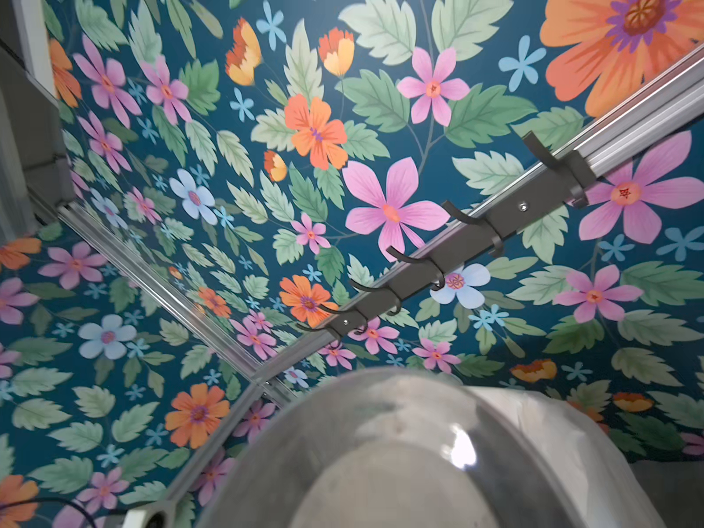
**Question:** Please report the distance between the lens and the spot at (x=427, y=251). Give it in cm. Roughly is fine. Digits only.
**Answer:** 32

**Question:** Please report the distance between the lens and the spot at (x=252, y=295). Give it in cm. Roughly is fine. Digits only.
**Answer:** 60

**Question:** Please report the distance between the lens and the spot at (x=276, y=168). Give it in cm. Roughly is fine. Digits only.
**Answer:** 40

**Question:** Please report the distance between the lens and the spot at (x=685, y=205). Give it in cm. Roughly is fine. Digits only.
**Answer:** 22

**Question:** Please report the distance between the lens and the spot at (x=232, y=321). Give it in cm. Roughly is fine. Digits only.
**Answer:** 71

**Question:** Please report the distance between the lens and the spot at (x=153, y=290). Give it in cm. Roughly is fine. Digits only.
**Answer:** 75

